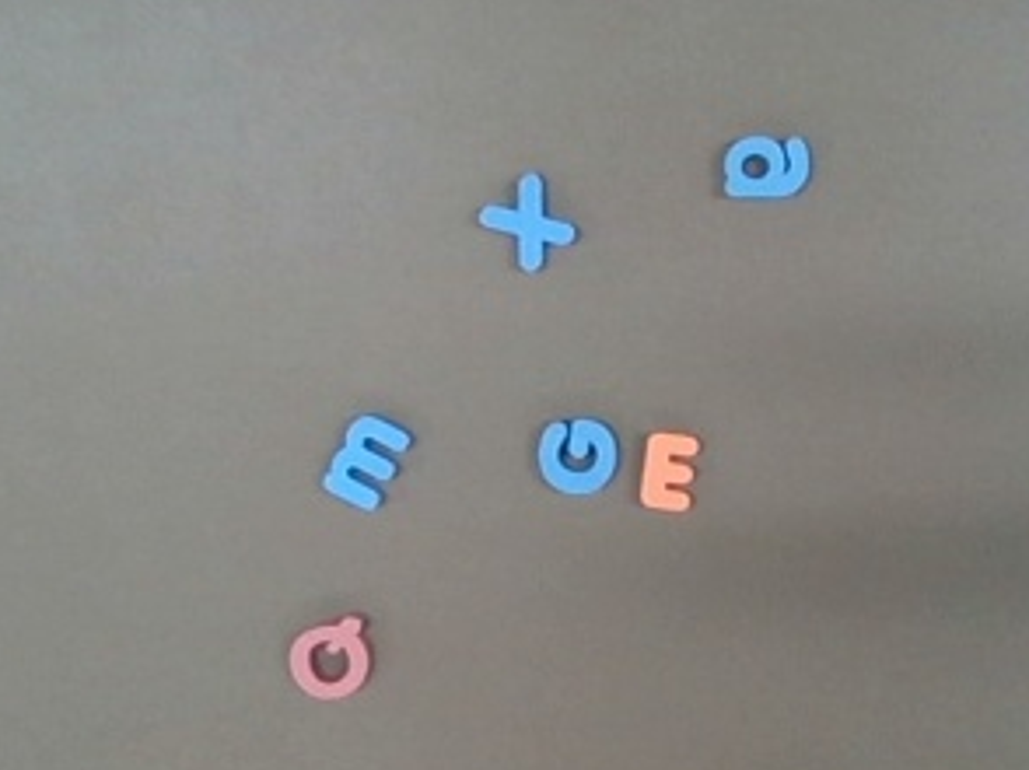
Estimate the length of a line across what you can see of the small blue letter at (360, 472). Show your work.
Real span ~ 3.8 cm
Edges: (346, 501), (387, 420)
Span in pixels = sqrt((387 - 346)**2 + (501 - 420)**2) = 91 px
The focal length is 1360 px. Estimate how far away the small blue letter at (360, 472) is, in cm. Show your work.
Distance = focal length * real span / span in pixels = 1360 * 3.8 / 91 = 56.8 cm
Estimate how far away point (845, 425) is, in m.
0.570
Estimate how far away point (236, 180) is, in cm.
54.7
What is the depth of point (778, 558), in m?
0.578
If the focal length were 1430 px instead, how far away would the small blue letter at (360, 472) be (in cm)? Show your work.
Distance = focal length * real span / span in pixels = 1430 * 3.8 / 91 = 59.7 cm
